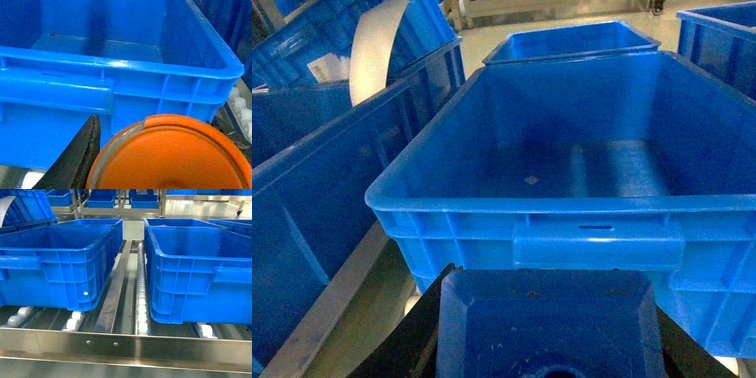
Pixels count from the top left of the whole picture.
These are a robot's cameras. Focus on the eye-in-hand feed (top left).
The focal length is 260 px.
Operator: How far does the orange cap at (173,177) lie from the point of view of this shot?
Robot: approximately 65 millimeters
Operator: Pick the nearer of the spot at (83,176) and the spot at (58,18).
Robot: the spot at (83,176)
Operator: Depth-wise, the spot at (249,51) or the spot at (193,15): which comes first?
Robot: the spot at (193,15)
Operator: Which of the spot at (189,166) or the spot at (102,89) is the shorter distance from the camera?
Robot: the spot at (189,166)
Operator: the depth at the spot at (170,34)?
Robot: approximately 503 millimeters
